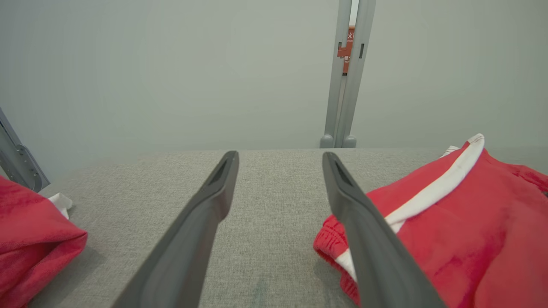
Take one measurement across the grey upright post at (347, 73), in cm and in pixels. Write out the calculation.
Physical size ≈ 8.2 cm
Endpoints: (331, 71), (361, 75)
Size in the image = √((361 - 331)² + (75 - 71)²) = 30 px
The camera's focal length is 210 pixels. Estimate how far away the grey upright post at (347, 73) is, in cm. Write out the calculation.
Depth = focal length × physical size / size in the image = 210 × 8.2 / 30 = 57.4 cm
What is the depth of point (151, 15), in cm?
48.9
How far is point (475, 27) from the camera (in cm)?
49.2
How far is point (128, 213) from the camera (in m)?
0.220
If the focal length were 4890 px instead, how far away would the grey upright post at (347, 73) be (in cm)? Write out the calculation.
Depth = focal length × physical size / size in the image = 4890 × 8.2 / 30 = 1336.6 cm
